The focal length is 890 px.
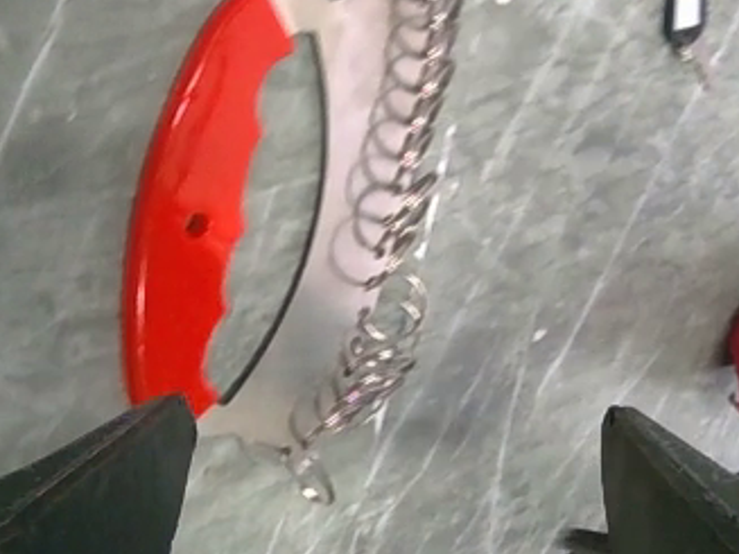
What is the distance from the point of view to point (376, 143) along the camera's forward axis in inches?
10.32

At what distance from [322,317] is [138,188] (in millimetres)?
78

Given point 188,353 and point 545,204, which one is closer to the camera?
point 188,353

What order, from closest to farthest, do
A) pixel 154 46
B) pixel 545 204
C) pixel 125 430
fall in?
pixel 125 430
pixel 154 46
pixel 545 204

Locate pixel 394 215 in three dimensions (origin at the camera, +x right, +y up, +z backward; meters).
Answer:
(0.008, 0.019, -0.278)

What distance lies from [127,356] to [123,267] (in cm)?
2.3

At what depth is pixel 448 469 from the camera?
0.35 metres

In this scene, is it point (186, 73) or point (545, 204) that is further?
point (545, 204)

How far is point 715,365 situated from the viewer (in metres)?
0.51

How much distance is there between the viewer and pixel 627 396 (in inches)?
17.39

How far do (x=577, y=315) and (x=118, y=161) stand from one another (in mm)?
229

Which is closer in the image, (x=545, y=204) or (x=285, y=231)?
(x=285, y=231)

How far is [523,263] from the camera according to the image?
33.5 cm

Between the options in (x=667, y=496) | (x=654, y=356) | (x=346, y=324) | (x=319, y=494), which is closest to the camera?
(x=667, y=496)

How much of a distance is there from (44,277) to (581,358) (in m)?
0.26

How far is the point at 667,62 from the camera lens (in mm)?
357

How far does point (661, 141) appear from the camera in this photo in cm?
37.5

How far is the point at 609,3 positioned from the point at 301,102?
5.48 inches

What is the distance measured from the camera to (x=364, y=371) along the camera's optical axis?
0.29 meters

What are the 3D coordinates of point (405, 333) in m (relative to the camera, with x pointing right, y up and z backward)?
(0.013, -0.020, -0.303)

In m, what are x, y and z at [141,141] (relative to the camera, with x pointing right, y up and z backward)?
(-0.053, 0.031, -0.211)

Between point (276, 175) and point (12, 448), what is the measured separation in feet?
0.31

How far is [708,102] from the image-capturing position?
392 millimetres
